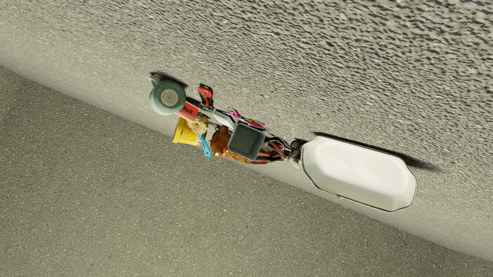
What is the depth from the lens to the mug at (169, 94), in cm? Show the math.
Edge pixels: (167, 79), (167, 115)
Real span across the view ≈ 9.1 cm
Span in the image = 115 - 79 = 36 px
Focal length ≈ 350 px
Depth = focal length · real span / span in the image = 350 · 9.1 / 36 = 88.5 cm
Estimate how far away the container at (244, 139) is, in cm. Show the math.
Edge pixels: (231, 134), (260, 147)
Real span across the view ≈ 9.7 cm
Span in the image = √((260 - 231)² + (147 - 134)²) = 32 px
Depth = focal length · real span / span in the image = 350 · 9.7 / 32 = 106.1 cm
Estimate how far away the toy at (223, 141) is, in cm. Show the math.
Edge pixels: (221, 125), (245, 162)
Real span across the view ≈ 15.7 cm
Span in the image = √((245 - 221)² + (162 - 125)²) = 44 px
Depth = focal length · real span / span in the image = 350 · 15.7 / 44 = 124.9 cm
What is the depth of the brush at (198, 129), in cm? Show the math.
Edge pixels: (188, 120), (209, 157)
Real span across the view ≈ 15.7 cm
Span in the image = √((209 - 188)² + (157 - 120)²) = 43 px
Depth = focal length · real span / span in the image = 350 · 15.7 / 43 = 127.8 cm
